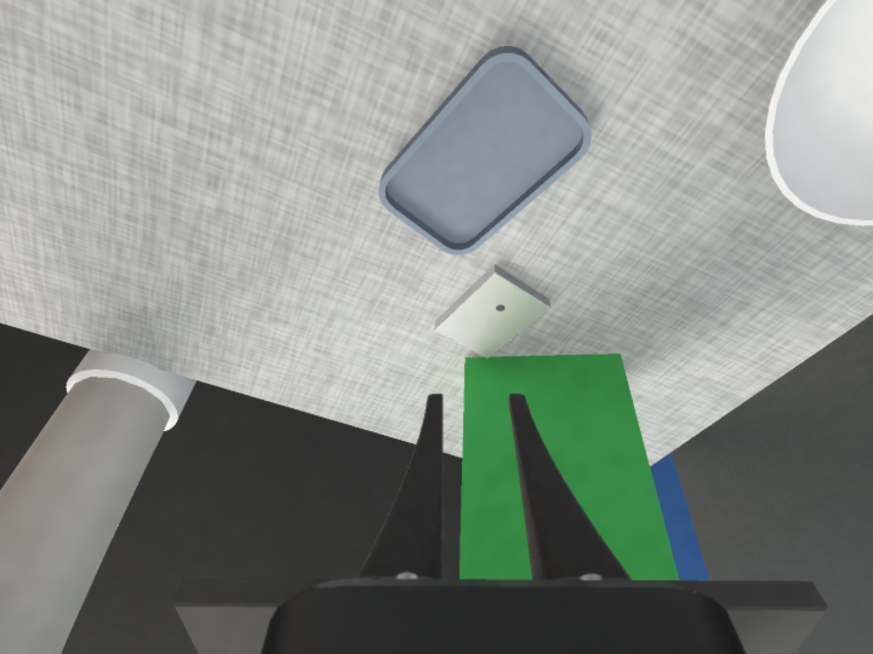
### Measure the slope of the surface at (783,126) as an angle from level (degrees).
51

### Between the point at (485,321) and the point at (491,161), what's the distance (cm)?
11.8

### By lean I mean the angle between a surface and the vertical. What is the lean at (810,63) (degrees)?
55

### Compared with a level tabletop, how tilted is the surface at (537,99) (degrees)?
0

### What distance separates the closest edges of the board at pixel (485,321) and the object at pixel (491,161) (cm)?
2.3

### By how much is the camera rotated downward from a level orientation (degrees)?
45

